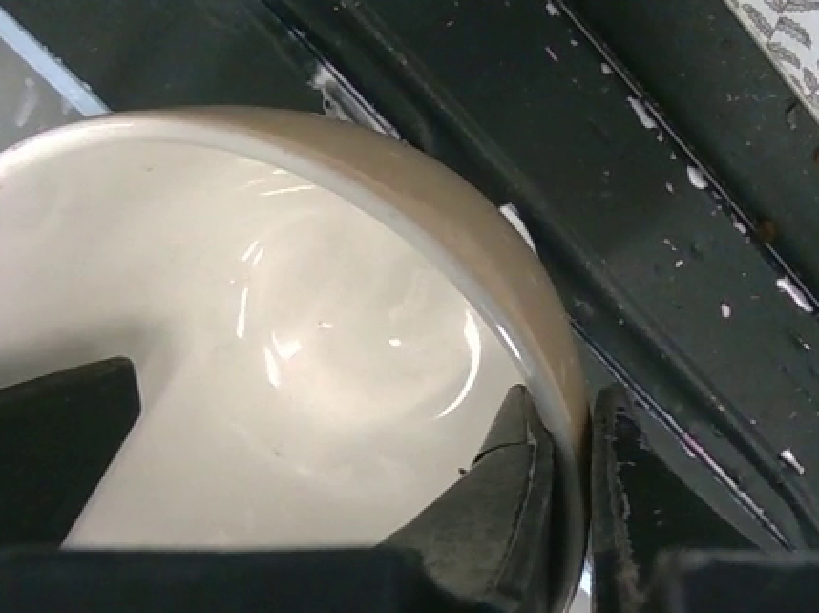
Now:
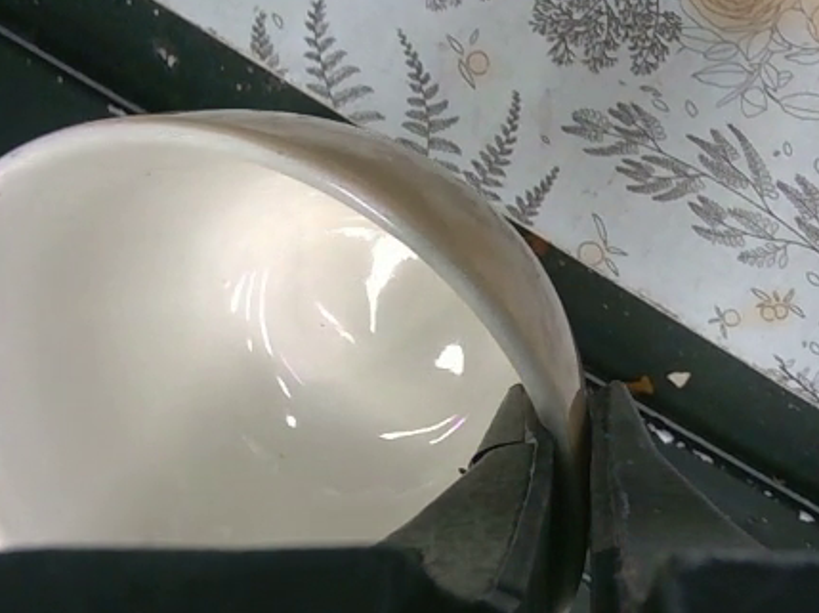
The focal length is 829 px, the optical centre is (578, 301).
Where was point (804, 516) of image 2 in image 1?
out of view
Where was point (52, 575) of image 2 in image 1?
on the gripper
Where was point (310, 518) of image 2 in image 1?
hidden
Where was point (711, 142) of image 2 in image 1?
out of view
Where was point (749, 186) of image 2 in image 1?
out of view
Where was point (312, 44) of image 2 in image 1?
out of view
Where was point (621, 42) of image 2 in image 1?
out of view
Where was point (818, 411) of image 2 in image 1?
out of view
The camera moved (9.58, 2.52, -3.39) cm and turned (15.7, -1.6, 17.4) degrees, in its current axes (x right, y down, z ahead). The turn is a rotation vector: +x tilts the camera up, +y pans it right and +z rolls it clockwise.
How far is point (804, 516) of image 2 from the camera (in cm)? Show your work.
In image 1: out of view, so can't triangulate
Depth by eye ≈ 28.6 cm
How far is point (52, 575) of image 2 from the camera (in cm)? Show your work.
In image 1: it moves with the camera, so can't triangulate
Depth by eye ≈ 3.4 cm
